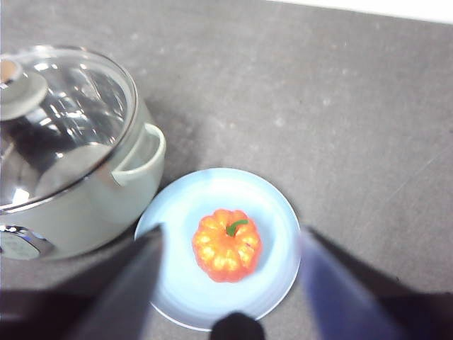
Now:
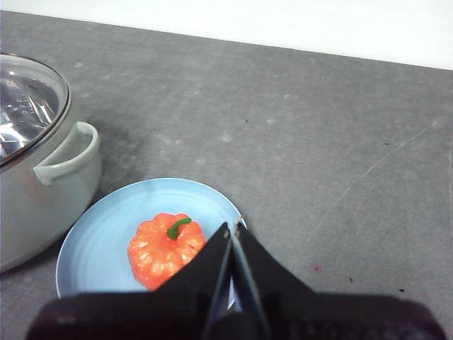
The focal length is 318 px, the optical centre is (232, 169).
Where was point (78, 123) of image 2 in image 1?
[145, 125]
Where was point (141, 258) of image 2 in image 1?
[204, 252]
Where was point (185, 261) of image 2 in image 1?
[242, 257]
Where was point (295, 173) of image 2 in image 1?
[349, 164]
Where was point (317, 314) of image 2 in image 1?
on the gripper
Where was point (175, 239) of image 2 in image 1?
[233, 236]
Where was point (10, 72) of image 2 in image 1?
[81, 64]
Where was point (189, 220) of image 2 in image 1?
[246, 221]
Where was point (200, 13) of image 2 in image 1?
out of view
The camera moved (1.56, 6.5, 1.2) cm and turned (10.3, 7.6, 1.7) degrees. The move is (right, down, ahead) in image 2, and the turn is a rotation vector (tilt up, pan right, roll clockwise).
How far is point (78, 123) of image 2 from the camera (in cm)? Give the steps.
Match in image 1: (145, 125)
Lens distortion: small
Without the rotation = (145, 125) rotated by (-10.3, -7.6, -1.7) degrees = (98, 185)
Disparity in y = 185 - 123 = 62 px
Pixels from centre = 185 - 169 = 16 px
Depth = (focal length * move down - pixels from centre * move ahead) / disparity = (318 * 6.5 - 16 * 1.2) / 62 = (2067 - 19.2) / 62 = 2047.8 / 62 = 33.0 cm
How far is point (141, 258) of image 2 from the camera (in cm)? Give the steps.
Match in image 1: (204, 252)
Lens distortion: small
Without the rotation = (204, 252) rotated by (-10.3, -7.6, -1.7) degrees = (161, 321)
Disparity in y = 321 - 258 = 63 px
Pixels from centre = 321 - 169 = 152 px
Depth = (focal length * move down - pixels from centre * move ahead) / disparity = (318 * 6.5 - 152 * 1.2) / 63 = (2067 - 182.4) / 63 = 1884.6 / 63 = 29.9 cm
